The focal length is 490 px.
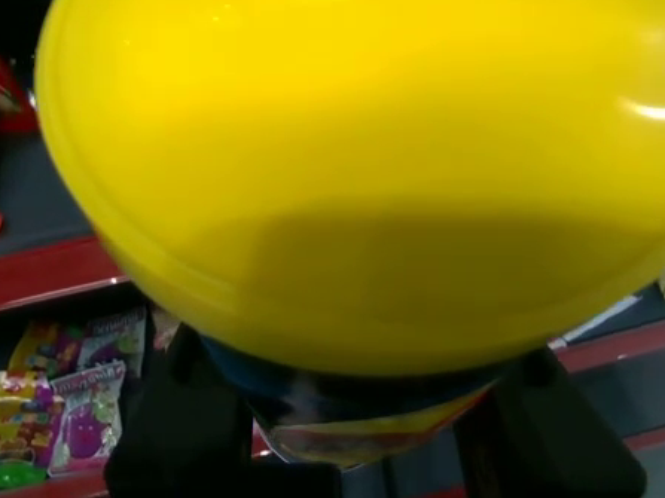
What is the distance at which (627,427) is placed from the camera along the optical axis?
1.02m

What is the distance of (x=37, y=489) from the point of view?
63.0cm

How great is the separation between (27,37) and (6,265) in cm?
28.9

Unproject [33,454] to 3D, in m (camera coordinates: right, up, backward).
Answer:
(-0.414, -0.285, -0.645)

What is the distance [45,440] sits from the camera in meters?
0.65

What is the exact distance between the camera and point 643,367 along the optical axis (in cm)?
111.2

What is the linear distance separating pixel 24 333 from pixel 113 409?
24.5 centimetres

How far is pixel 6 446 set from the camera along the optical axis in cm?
65.1

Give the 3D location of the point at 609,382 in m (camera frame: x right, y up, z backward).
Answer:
(0.609, -0.295, -1.093)

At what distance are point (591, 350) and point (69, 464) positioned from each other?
75.7 cm

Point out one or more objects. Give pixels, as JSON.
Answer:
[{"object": "yellow-lidded can", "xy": [383, 174]}]

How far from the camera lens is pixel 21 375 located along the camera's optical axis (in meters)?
0.71

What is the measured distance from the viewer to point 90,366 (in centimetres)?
71.8

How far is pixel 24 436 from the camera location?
0.66 metres
